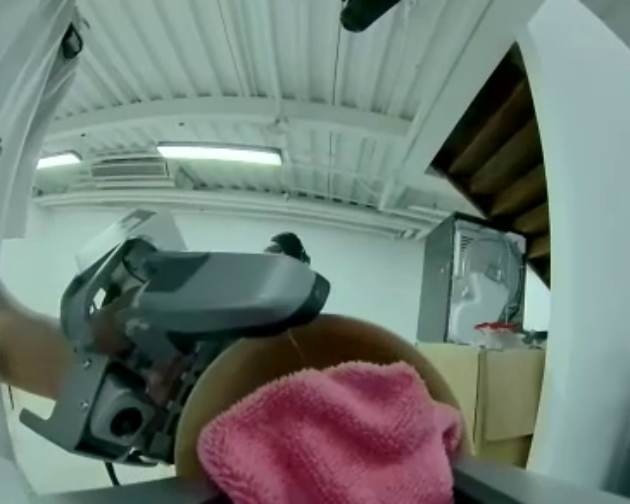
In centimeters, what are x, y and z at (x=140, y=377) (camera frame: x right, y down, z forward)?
(-10.5, 6.5, 13.1)

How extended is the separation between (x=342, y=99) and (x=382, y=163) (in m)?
0.839

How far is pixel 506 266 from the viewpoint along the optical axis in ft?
4.472

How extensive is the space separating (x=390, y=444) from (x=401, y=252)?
11.872ft

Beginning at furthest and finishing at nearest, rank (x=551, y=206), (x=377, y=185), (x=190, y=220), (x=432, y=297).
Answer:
1. (x=190, y=220)
2. (x=377, y=185)
3. (x=432, y=297)
4. (x=551, y=206)

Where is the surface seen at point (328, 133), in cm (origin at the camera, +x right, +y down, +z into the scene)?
(10.1, -109.8, 244.9)

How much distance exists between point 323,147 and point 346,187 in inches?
30.50

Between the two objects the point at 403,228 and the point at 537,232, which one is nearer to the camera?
the point at 537,232

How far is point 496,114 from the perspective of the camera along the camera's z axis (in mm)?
1459

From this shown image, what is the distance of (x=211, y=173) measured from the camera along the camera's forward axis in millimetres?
3592

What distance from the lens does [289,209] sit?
3.440m

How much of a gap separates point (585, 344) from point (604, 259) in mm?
280

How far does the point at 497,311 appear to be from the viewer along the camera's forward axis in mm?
1267

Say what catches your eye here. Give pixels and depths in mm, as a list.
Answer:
- cloth (330, 478): 53 mm

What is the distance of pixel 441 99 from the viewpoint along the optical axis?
1488mm

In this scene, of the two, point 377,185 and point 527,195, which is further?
point 377,185

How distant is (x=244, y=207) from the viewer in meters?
3.600

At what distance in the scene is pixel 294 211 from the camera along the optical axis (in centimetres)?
344.8
